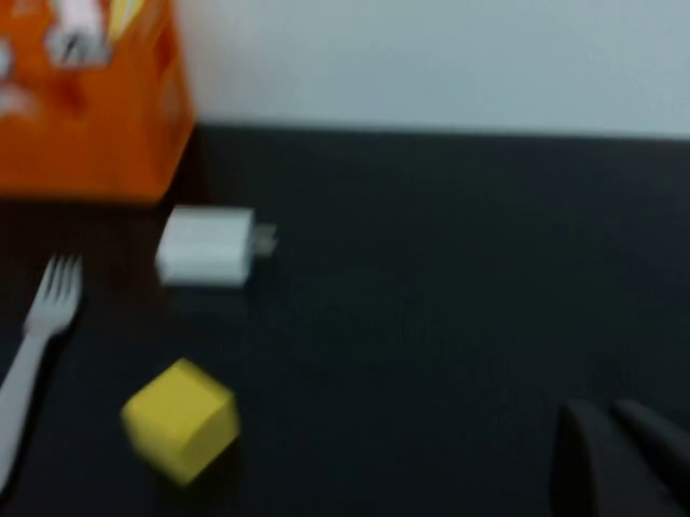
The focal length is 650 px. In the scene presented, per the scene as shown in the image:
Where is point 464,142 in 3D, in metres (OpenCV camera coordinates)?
(0.101, -0.109, 0.548)

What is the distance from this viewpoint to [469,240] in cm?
45.1

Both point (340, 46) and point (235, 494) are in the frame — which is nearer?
point (235, 494)

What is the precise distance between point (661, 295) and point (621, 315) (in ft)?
0.12

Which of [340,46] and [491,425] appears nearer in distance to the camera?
[491,425]

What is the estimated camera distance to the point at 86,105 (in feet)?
1.38

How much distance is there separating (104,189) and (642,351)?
36.9 centimetres

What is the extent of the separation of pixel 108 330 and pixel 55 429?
69 mm

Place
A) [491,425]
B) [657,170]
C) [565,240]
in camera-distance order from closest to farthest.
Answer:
[491,425] < [565,240] < [657,170]

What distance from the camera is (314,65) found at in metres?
0.53

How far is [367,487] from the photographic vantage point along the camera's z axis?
12.24 inches

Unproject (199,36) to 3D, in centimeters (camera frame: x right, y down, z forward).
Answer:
(-11.3, -18.7, 51.8)

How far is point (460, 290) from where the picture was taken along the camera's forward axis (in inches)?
16.28

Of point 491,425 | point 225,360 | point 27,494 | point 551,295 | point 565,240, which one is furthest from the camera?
point 565,240

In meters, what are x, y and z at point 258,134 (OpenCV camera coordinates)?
(-0.072, -0.118, 0.555)

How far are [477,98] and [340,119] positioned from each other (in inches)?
4.59

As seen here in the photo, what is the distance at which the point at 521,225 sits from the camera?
18.28 inches

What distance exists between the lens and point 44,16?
462 millimetres

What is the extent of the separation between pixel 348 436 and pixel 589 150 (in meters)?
0.34

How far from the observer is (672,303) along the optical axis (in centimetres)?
40.8

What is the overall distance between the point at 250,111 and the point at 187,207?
0.435 feet

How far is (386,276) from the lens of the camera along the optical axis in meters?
0.42

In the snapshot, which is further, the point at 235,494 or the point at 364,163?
the point at 364,163
